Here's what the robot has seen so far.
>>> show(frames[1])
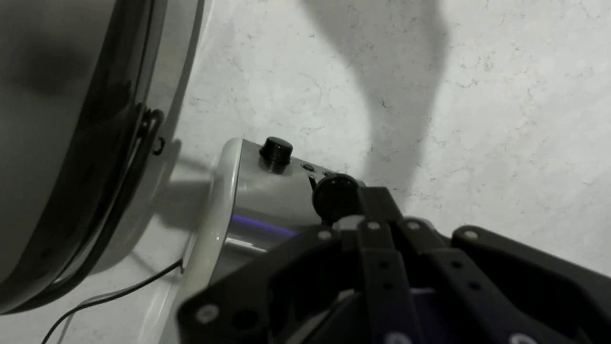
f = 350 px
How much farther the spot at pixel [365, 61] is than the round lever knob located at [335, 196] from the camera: 118 mm.
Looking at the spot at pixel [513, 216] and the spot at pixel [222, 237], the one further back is the spot at pixel [513, 216].
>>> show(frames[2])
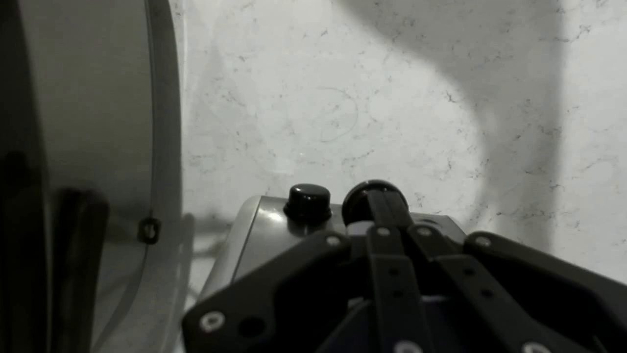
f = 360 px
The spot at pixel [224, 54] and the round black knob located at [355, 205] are 141 mm apart.
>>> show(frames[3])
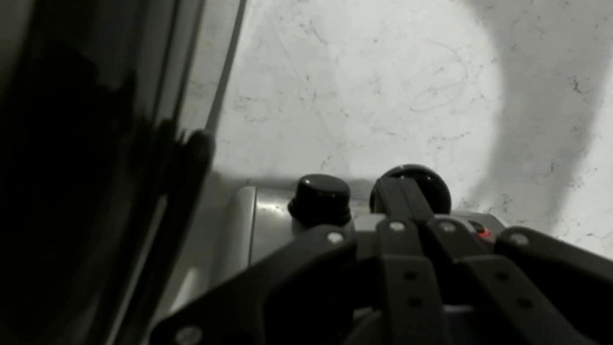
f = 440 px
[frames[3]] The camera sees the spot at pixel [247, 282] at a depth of 103 mm.
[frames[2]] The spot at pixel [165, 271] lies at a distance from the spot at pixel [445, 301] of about 248 mm.
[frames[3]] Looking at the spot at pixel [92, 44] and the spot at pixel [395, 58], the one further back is the spot at pixel [395, 58].
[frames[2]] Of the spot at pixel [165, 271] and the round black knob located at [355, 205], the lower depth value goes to the round black knob located at [355, 205].
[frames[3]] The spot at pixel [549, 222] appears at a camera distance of 276 mm.
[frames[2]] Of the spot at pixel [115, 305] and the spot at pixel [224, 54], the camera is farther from the spot at pixel [224, 54].
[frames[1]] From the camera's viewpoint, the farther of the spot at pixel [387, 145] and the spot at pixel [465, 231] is the spot at pixel [387, 145].
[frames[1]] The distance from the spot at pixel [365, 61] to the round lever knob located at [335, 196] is 175 mm.
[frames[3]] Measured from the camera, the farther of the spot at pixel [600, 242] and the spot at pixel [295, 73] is the spot at pixel [600, 242].
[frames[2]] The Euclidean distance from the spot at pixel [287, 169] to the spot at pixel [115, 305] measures 135 mm.
